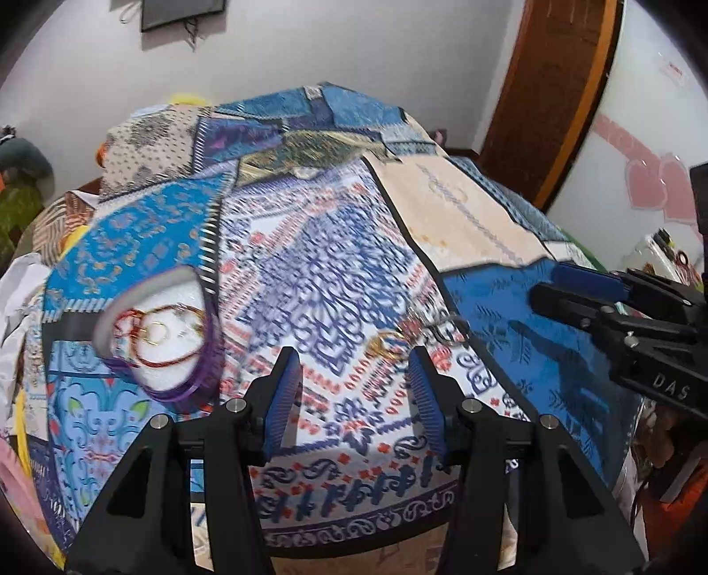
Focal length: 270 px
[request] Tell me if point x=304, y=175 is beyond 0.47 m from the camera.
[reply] nope
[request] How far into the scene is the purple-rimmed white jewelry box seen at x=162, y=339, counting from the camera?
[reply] 0.143 m
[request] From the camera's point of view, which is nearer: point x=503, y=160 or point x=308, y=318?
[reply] point x=308, y=318
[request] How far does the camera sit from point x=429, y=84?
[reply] 1.350 m
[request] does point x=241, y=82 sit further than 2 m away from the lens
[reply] nope
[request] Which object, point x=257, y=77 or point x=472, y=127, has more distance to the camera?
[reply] point x=472, y=127
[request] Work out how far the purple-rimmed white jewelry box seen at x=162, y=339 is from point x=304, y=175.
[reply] 0.235 m
